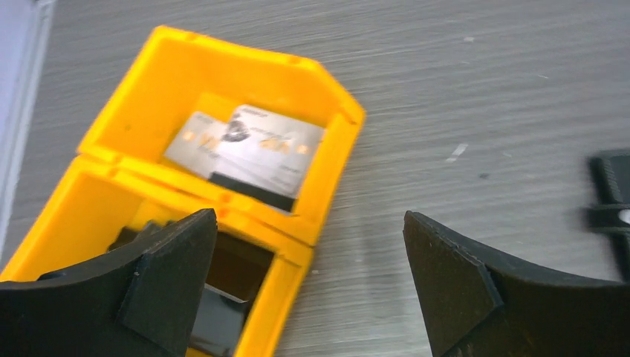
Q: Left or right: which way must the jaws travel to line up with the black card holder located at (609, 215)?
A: right
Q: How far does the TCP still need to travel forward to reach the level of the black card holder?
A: 2.0 in
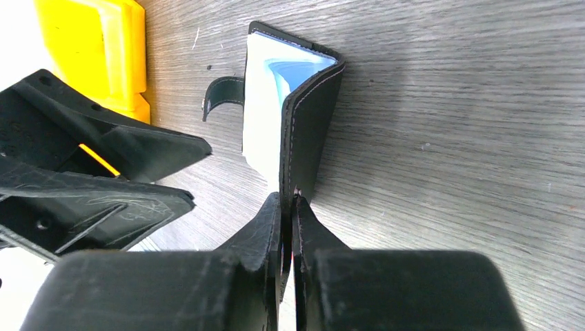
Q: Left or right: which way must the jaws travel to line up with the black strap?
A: left
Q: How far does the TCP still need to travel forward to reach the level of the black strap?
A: 4.5 in
